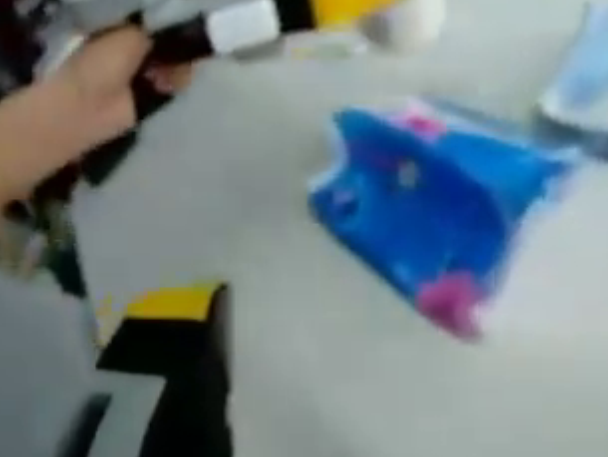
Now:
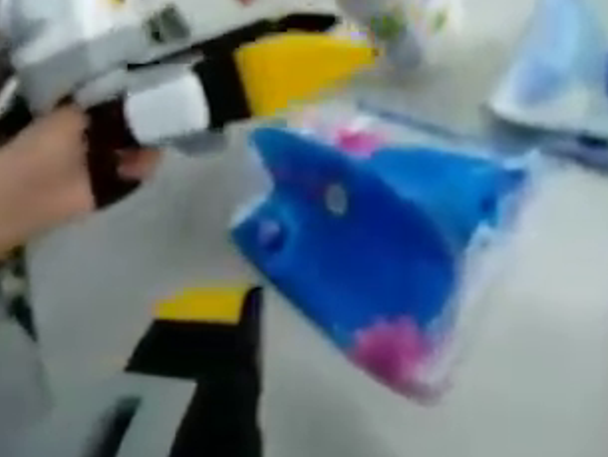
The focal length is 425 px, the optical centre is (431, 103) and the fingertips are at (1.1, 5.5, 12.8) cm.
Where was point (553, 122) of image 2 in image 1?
[589, 125]
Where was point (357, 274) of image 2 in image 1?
[422, 238]
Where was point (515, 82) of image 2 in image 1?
[561, 89]
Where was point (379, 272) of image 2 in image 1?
[442, 237]
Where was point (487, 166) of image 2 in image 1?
[530, 155]
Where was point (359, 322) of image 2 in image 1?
[422, 277]
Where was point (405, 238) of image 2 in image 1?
[467, 212]
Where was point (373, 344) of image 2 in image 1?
[433, 294]
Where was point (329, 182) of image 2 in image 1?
[402, 160]
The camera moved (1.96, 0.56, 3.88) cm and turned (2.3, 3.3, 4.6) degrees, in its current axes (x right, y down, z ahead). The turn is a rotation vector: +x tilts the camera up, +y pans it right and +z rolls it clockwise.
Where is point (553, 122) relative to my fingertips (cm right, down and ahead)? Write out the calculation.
Same point in image 1: (589, 125)
Lens distortion: too large to triangulate
Depth by eye ≈ 17.9 cm
Right of the camera ≈ 5.3 cm
Down from the camera ≈ 0.8 cm
Offset = (right, down, depth) − fingertips = (5.3, 0.8, 17.9) − (1.1, 5.5, 12.8) = (4.2, -4.7, 5.1) cm
If I closed now, would that point be between the fingertips? no
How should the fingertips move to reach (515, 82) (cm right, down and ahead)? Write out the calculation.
Same point in image 1: (561, 89)
Lens distortion: too large to triangulate
Depth by eye ≈ 19.6 cm
Right of the camera = (x − centre x) × depth / focal length = (515 − 431) × 19.6 / 425 = 3.9 cm
Down from the camera = (y − centre y) × depth / focal length = (82 − 103) × 19.6 / 425 = -1.0 cm
Offset = (right, down, depth) − fingertips = (3.9, -1.0, 19.6) − (1.1, 5.5, 12.8) = (2.8, -6.5, 6.8) cm
If I closed now, would that point be between the fingertips? no
